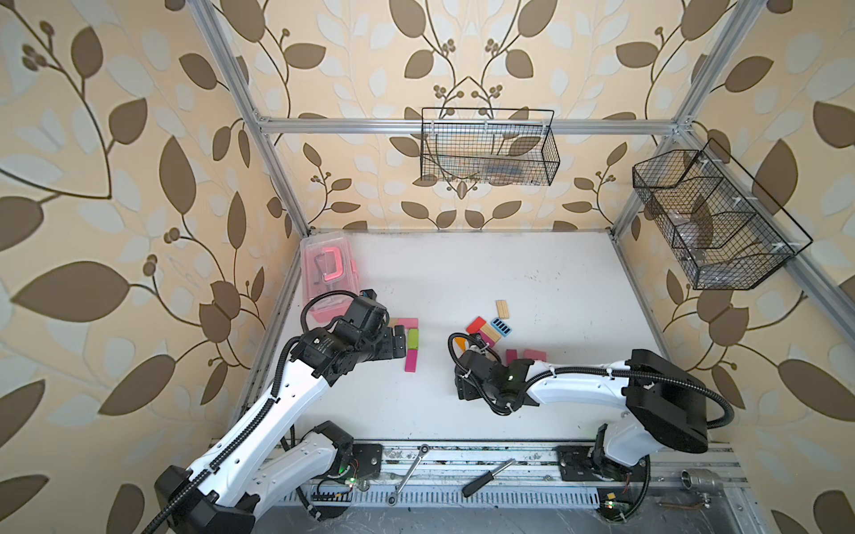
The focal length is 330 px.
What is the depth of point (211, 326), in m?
0.756
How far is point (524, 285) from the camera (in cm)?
108.8
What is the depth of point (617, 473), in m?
0.641
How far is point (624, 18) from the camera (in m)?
0.753
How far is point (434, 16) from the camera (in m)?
0.753
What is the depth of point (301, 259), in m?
1.005
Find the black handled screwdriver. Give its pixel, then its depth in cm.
(489, 477), 72.6 cm
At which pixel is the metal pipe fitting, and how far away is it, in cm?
(702, 479), 69.4 cm
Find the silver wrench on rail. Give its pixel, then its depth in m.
(425, 450), 0.773 m
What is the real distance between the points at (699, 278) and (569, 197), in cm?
54.4
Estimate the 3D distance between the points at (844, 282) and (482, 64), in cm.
83.4
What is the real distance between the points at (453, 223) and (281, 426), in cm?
92.4
